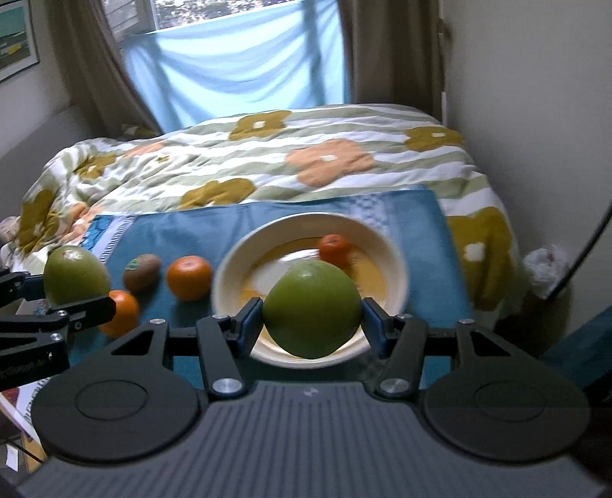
Operator: Am I right that the cream bowl at (237, 261) is closer to the camera than the surface at (150, 132), or not?
Robot: yes
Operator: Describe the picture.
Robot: A black gripper holds a round green fruit over a pale bowl on a blue cloth, with more fruit to the left and a flower-patterned bed by a window behind.
Operator: what depth is the small orange at (335, 249) at
Robot: 323 millimetres
Operator: Distance of the surface at (141, 91) from the lens?
Robot: 1472 millimetres
Operator: Distance of the flowered quilt at (268, 165) from the lens?
Robot: 935 millimetres
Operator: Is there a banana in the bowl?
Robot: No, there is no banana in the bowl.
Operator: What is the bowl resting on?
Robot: The bowl is resting on a blue cloth.
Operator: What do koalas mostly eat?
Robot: Eucalyptus leaves
